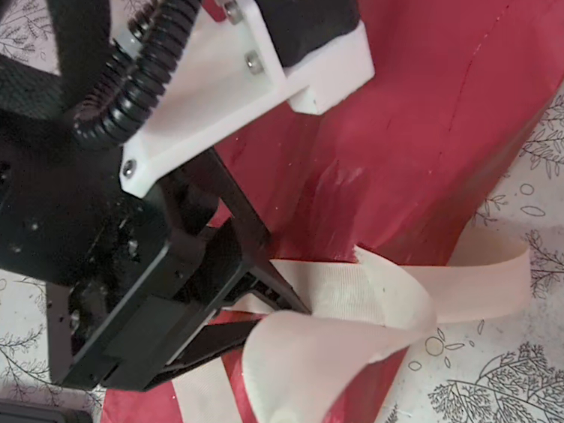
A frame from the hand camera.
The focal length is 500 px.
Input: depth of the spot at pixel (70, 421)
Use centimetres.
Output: approximately 30.7 cm
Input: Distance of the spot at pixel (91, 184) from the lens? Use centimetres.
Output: approximately 15.3 cm
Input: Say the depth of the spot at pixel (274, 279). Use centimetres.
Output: approximately 18.4 cm
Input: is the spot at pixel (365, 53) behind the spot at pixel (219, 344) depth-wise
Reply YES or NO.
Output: NO
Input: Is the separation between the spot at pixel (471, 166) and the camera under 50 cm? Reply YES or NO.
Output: YES
